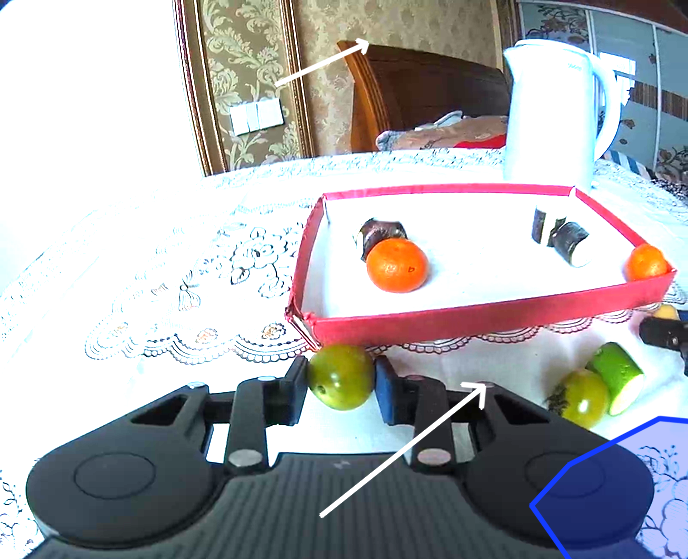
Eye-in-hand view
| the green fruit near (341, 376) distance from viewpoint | 13.4 cm |
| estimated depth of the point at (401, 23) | 117.4 cm |
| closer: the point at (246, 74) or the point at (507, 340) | The point at (507, 340) |
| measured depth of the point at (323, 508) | 4.6 cm |
